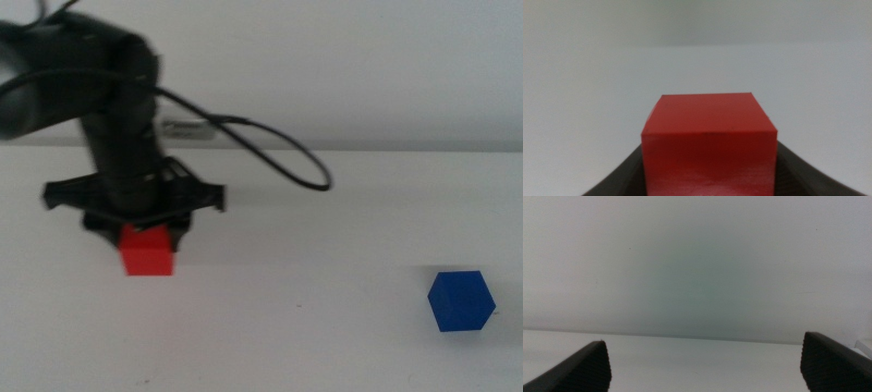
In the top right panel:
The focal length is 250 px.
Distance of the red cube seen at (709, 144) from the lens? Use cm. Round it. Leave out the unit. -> 9
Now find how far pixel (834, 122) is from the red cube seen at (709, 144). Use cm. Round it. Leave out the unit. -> 17
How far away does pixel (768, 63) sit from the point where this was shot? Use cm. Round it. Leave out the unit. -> 21
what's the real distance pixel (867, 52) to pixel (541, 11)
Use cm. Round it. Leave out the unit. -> 27
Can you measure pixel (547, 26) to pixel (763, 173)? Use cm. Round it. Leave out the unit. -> 20
